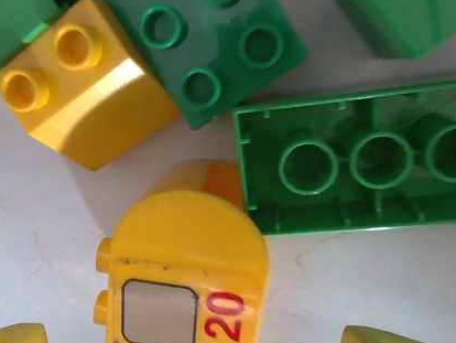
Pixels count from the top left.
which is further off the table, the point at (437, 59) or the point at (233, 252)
The point at (233, 252)
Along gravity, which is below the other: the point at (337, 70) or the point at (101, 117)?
The point at (337, 70)
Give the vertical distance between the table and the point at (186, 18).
2 cm
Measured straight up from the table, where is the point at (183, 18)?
2 cm
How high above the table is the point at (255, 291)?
3 cm
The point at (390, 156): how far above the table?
2 cm
